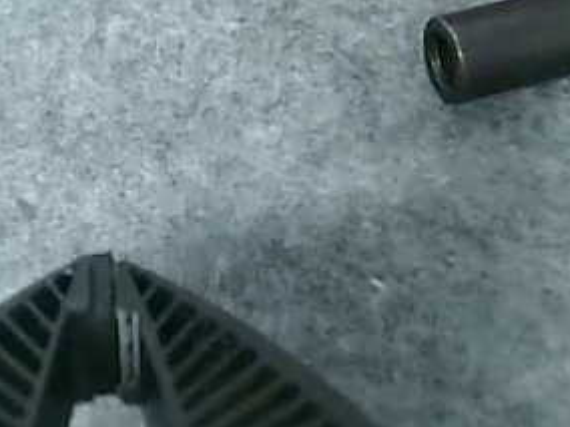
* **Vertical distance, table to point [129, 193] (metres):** 0.00
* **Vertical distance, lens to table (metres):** 0.17
